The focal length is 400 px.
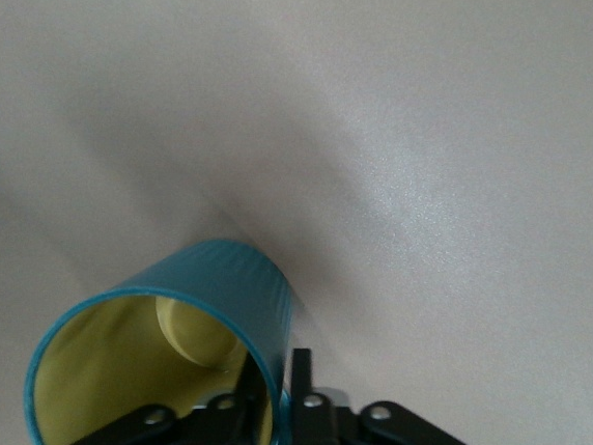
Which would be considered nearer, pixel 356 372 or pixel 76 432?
pixel 76 432

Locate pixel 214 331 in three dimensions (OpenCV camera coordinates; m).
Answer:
(-0.044, 0.058, 0.213)

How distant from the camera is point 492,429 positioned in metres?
0.214

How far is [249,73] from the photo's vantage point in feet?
0.646

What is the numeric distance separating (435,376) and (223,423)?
144mm

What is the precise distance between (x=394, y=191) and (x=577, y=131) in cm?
9.3

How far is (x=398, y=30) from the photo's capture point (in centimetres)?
19.0

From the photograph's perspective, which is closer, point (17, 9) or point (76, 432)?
point (76, 432)

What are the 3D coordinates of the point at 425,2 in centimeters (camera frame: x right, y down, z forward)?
(6.1, -10.4, 18.7)

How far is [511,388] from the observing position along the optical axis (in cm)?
21.1

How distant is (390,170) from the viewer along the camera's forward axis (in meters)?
0.199

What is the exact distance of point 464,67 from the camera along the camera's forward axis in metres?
0.190

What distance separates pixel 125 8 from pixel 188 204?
100mm

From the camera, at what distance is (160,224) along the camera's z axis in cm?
21.0

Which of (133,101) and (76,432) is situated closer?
(76,432)

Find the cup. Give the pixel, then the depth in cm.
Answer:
(170, 349), 21.1 cm

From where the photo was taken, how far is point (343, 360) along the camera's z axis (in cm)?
21.4

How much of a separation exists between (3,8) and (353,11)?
17.1 cm
